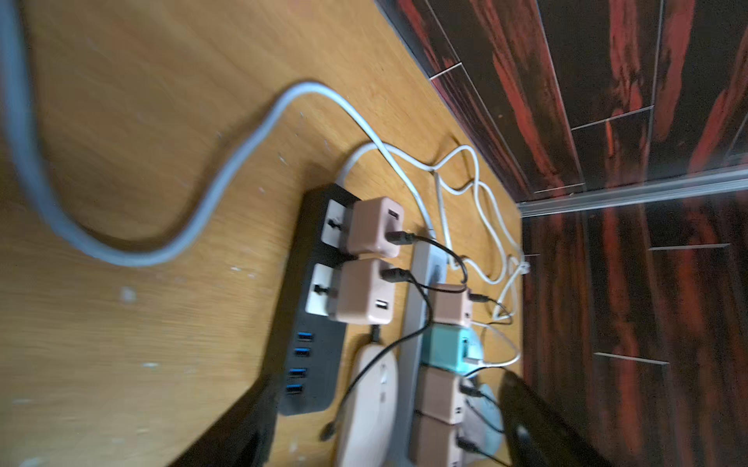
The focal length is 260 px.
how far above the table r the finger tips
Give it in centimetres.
The tips are 13 cm up.

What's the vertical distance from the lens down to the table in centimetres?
It's 20 cm up.

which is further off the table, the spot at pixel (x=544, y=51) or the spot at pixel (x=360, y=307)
It's the spot at pixel (x=544, y=51).

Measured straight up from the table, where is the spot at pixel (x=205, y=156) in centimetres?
It's 0 cm up.

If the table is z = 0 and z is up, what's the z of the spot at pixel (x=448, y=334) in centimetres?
It's 6 cm up.

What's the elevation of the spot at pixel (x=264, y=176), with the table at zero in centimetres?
Its height is 0 cm.

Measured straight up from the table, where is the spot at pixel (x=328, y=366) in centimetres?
Its height is 3 cm.

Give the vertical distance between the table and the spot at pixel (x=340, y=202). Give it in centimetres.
It's 3 cm up.

